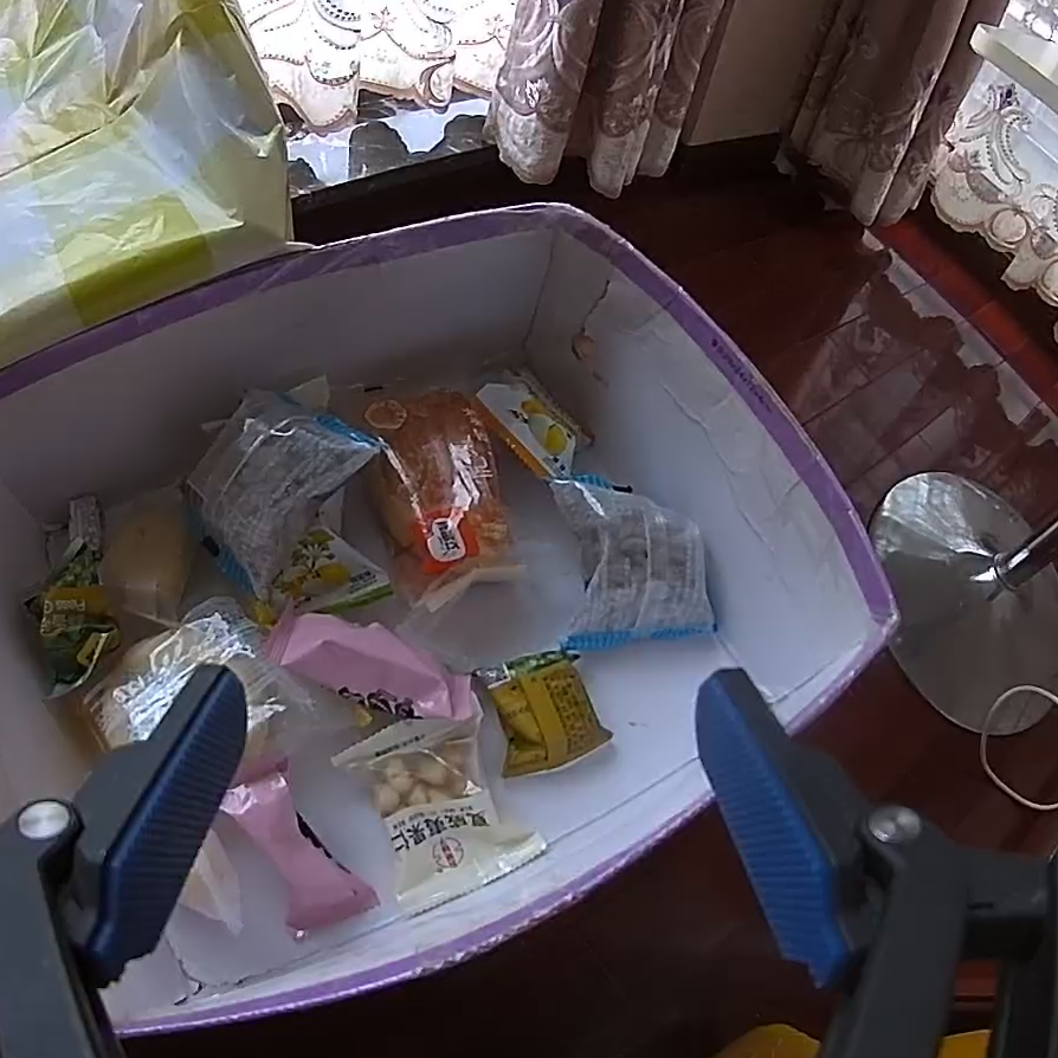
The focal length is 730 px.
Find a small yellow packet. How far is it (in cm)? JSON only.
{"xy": [537, 696], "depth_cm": 29.1}
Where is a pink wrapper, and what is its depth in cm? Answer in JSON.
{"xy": [367, 664], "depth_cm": 27.1}
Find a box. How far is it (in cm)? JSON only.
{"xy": [104, 412], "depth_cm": 28.7}
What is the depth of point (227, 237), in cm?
25.6
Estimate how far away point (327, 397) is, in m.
0.342
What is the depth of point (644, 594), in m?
0.310
